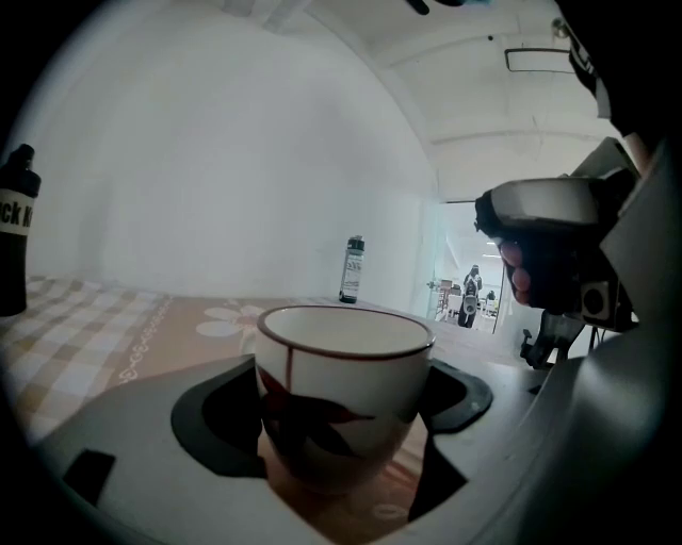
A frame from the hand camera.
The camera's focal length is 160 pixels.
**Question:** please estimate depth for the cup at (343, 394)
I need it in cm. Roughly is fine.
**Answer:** 6 cm.

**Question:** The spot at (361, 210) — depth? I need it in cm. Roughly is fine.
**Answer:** 75 cm.

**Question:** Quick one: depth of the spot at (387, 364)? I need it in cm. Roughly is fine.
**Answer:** 6 cm.

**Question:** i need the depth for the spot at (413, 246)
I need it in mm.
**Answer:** 1295 mm.

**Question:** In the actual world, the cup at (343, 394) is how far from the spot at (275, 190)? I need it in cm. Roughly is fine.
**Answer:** 54 cm.

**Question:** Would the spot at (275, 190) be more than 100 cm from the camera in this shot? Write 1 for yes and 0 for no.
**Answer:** 0

